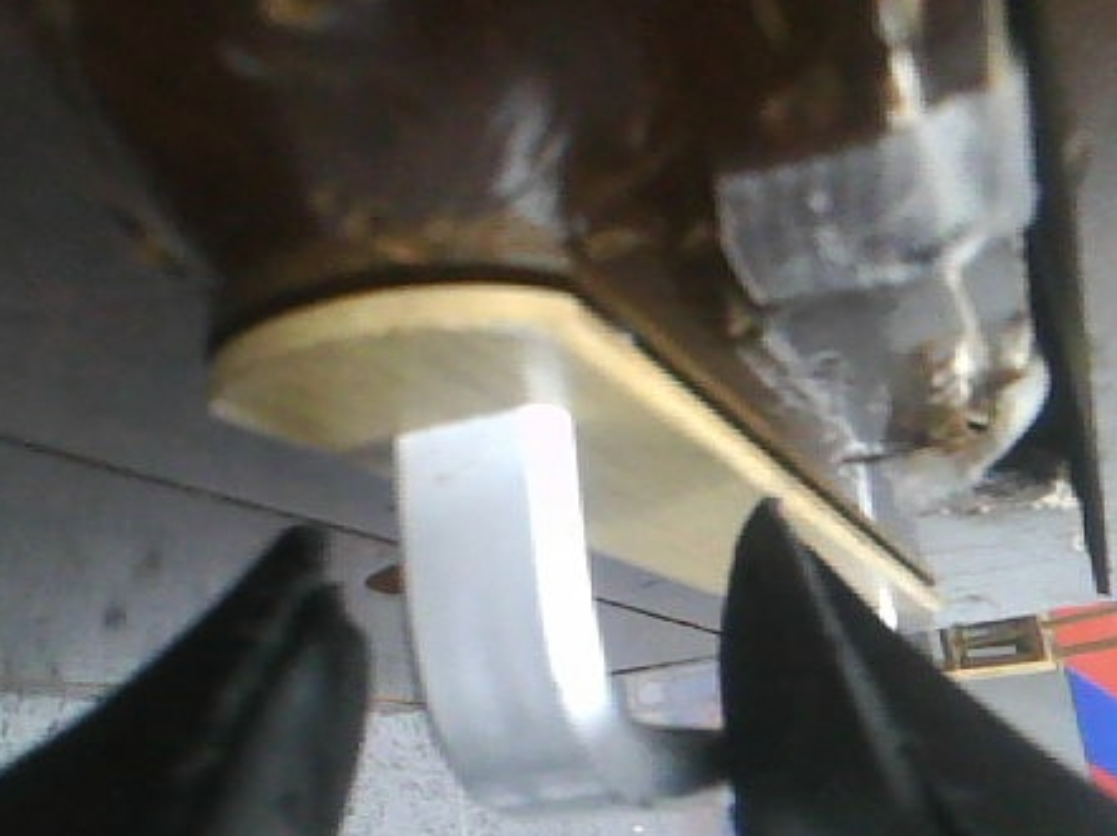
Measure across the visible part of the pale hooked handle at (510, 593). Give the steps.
Physical span ≈ 3.2 cm
Opposite edges: (437, 428), (605, 807)
Span in pixels = √((605 − 437)² + (807 − 428)²) = 415 px
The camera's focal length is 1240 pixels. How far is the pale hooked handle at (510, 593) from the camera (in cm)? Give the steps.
Distance = focal length × physical span / span in pixels = 1240 × 3.2 / 415 = 9.6 cm
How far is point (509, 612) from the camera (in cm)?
9.2
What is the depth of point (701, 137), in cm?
6.9
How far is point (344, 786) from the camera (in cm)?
11.2
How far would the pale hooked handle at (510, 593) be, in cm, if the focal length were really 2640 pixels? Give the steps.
Distance = focal length × physical span / span in pixels = 2640 × 3.2 / 415 = 20.4 cm
